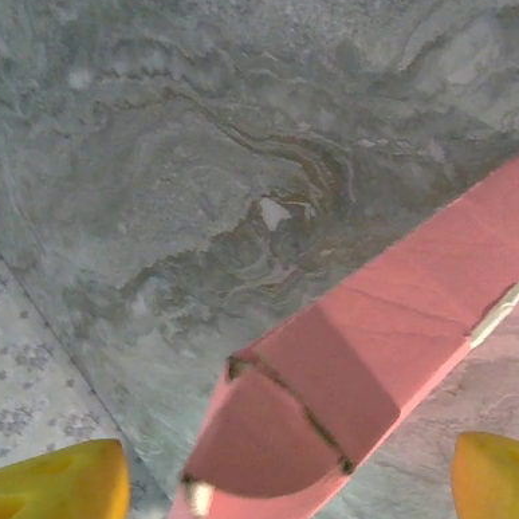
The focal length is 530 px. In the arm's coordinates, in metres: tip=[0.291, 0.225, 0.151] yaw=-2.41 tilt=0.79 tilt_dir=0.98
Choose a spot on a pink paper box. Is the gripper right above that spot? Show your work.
Pink paper box: at (311, 397)
Spot straight below the gripper: (320, 434)
Offset right in the picture ≈ -0.004 m
Offset up in the picture ≈ 0.004 m
Picture right, in the arm's axes = (cos(yaw), sin(yaw)) = (cos(-2.41), sin(-2.41)) = (-0.744, -0.668)
Picture up, in the arm's axes = (-sin(yaw), cos(yaw)) = (0.668, -0.744)
Move = offset right * picture right + offset up * picture up = -0.004 * (-0.744, -0.668) + 0.004 * (0.668, -0.744) = (0.006, 0.000) m
New position = tip + move = (0.291, 0.225) + (0.006, 0.000) = (0.297, 0.225) m
Length of the move = sqrt(0.006^2 + 0.000^2) = 0.006 m
Lined up (within 0.02 m)? 0.006 < 0.02, so yes
